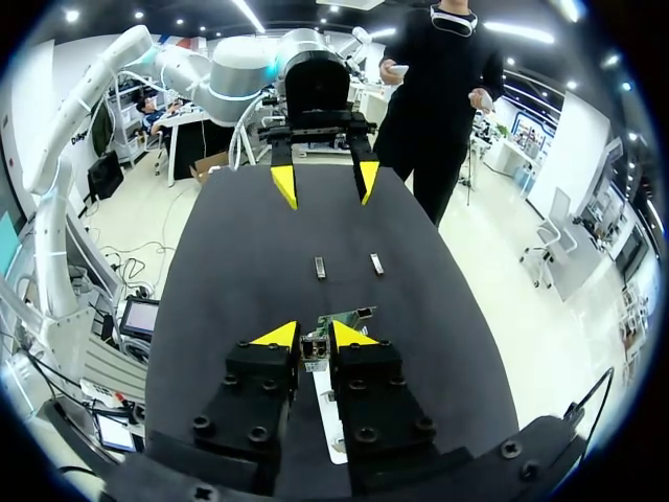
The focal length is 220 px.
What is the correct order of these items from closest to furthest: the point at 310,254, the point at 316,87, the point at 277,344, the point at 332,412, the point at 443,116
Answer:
the point at 277,344 → the point at 316,87 → the point at 332,412 → the point at 310,254 → the point at 443,116

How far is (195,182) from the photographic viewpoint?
2051 mm

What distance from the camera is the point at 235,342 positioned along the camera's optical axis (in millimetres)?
323

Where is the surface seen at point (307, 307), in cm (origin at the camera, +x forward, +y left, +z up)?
(38.3, 2.6, -11.4)

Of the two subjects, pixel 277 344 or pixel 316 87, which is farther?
pixel 316 87

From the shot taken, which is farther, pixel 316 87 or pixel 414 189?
pixel 414 189

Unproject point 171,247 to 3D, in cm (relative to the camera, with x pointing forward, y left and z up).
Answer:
(143.0, 116.5, -2.5)

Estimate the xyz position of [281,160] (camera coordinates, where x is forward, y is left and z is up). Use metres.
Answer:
(0.202, 0.039, 0.081)

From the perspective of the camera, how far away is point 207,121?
1.778 m

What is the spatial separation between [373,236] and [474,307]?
0.294 meters

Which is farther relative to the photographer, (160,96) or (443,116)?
(160,96)

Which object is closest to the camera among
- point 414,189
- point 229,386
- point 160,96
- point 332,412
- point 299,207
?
point 229,386

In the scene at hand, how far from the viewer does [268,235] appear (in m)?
0.497

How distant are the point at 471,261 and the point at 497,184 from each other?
2507 millimetres

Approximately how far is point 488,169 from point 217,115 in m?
4.756

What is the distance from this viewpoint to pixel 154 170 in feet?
7.416

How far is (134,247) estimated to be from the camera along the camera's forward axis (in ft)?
4.545

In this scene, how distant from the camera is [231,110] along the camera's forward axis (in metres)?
0.316

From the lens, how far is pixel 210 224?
0.511 metres

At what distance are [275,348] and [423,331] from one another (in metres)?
0.365

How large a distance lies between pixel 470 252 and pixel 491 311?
59.3 cm

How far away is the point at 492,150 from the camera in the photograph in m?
3.296

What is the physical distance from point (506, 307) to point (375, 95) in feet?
11.571
